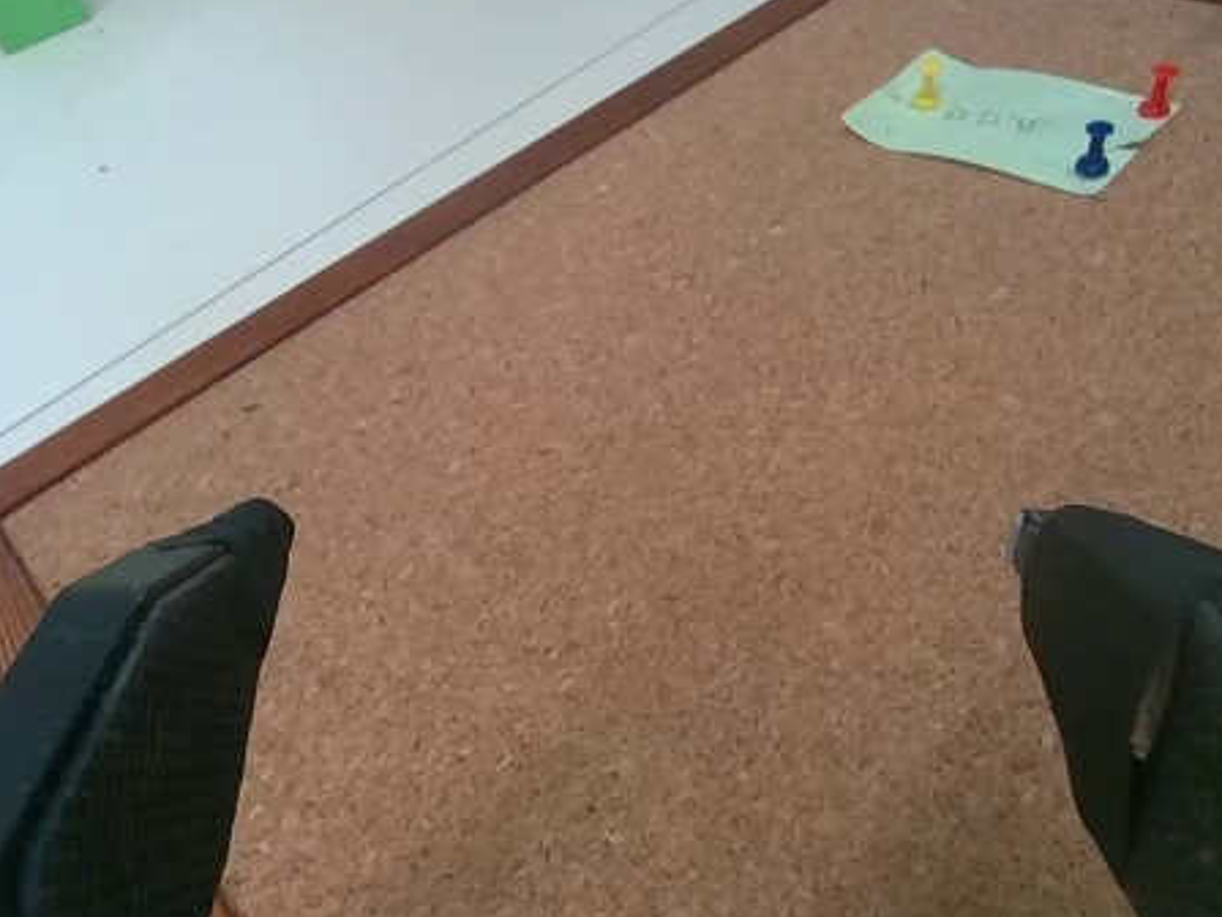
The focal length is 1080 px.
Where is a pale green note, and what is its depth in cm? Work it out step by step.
Pixel: (1018, 121)
Endpoints: (881, 90), (1135, 151)
Span in pixels = sqrt((1135 - 881)**2 + (151 - 90)**2) = 261 px
Real span ~ 7.5 cm
Depth = focal length * real span / span in pixels = 1080 * 7.5 / 261 = 31.0 cm
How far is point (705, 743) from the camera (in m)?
0.180
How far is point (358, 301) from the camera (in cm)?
29.9
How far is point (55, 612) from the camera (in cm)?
7.5
